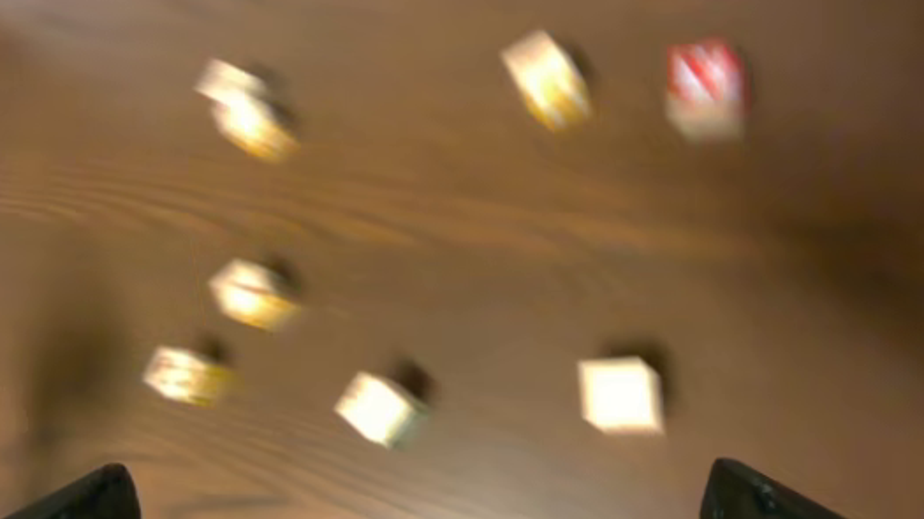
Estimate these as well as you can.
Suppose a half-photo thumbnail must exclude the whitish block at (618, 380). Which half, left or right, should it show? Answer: left
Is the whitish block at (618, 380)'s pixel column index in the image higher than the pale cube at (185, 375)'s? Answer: yes
